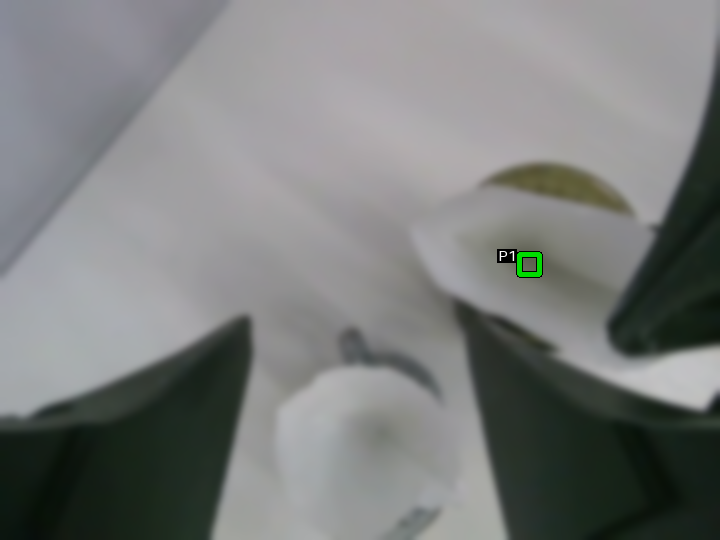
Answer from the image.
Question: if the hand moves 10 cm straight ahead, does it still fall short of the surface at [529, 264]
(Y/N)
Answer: N

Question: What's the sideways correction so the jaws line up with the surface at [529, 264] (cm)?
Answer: 9.2 cm to the right

